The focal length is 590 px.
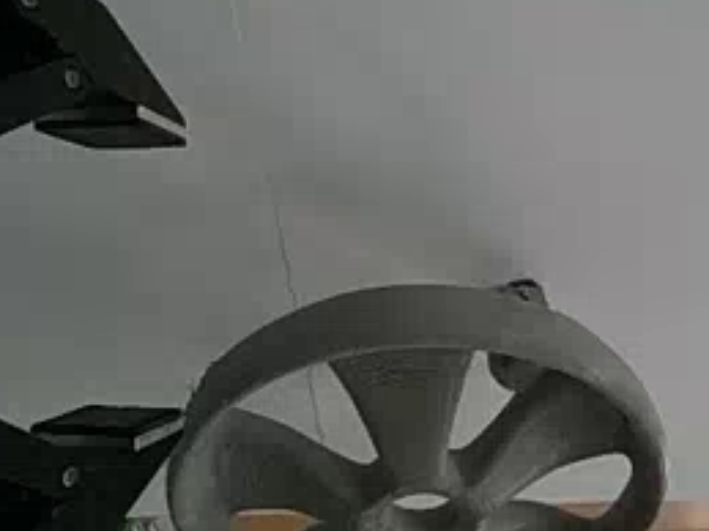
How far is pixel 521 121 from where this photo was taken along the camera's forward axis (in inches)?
16.47

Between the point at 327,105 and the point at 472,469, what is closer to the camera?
the point at 472,469

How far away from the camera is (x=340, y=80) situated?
419mm

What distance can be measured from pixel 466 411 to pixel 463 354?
0.298 meters

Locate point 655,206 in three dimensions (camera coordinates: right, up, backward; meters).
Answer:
(0.239, 0.047, -0.441)

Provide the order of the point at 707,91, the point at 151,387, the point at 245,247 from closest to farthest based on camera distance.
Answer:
the point at 707,91, the point at 245,247, the point at 151,387

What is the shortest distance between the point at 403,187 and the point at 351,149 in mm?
49

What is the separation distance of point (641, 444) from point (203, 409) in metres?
0.238

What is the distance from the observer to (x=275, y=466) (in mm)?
365

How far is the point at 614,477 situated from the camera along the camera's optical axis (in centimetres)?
61.7

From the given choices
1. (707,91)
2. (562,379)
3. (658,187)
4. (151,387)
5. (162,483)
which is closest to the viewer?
(562,379)

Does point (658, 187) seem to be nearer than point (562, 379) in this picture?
No

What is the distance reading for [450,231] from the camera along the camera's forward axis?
473mm

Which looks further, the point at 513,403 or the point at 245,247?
the point at 245,247

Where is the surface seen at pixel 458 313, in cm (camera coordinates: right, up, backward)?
(4.9, -2.3, -27.4)

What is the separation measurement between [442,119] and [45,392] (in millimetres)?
467

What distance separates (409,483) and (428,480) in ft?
0.035

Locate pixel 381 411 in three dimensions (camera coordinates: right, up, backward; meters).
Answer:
(0.016, -0.079, -0.320)

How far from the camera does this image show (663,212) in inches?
17.41

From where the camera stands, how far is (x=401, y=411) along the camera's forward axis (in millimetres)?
317

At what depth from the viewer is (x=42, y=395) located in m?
0.617

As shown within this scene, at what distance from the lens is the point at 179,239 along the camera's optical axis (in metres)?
0.503

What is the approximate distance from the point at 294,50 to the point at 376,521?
0.310 m
